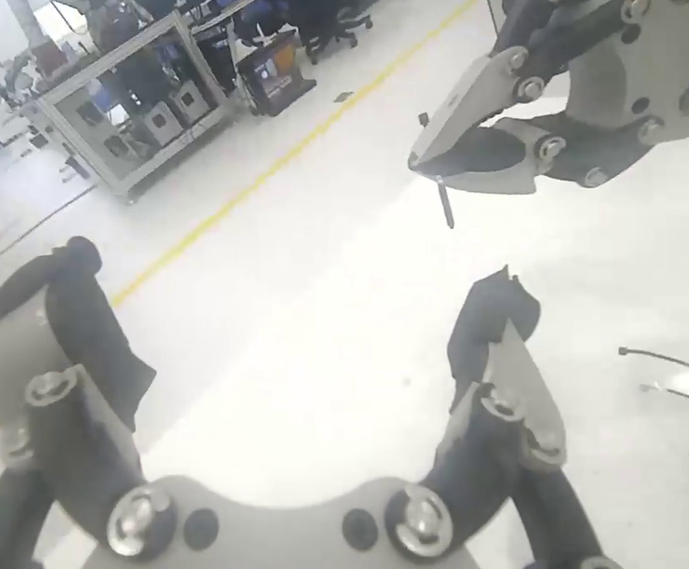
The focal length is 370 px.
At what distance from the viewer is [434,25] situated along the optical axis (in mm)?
2770

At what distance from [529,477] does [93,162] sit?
10.601 ft

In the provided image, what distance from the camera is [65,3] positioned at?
2.419 meters

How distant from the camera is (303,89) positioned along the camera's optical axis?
285.7cm

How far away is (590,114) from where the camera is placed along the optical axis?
0.530 feet

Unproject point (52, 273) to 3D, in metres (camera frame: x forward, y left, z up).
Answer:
(0.084, 0.075, 0.003)

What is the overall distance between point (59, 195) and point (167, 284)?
3.053m

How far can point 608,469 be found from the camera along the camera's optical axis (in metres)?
0.281

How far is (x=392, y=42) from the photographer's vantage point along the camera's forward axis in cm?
288.3

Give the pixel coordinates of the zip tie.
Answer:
[447, 207]

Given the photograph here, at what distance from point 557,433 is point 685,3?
5.71 inches

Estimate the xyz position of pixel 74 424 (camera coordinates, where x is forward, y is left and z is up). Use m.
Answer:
(0.067, 0.054, -0.027)

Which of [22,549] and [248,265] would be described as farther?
[248,265]

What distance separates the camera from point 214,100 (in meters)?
2.884

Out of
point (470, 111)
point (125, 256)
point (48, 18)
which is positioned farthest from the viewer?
point (48, 18)

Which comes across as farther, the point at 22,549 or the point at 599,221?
the point at 599,221

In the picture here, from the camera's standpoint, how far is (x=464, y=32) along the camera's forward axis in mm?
2474

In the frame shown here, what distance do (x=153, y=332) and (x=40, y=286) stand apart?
173.0 centimetres
